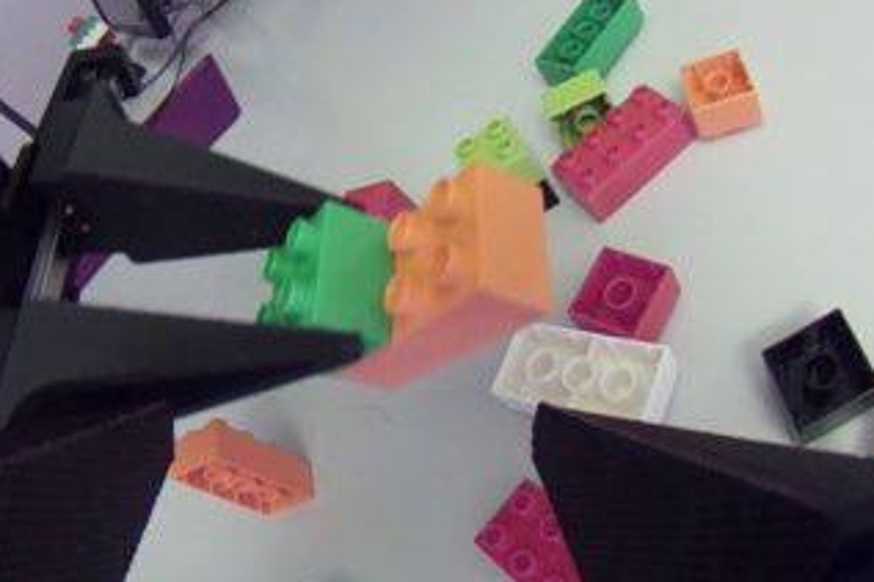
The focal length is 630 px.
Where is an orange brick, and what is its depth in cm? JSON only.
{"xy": [470, 291], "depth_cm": 11.6}
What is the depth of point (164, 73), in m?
0.897
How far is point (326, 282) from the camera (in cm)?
13.7
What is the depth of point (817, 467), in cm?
5.1
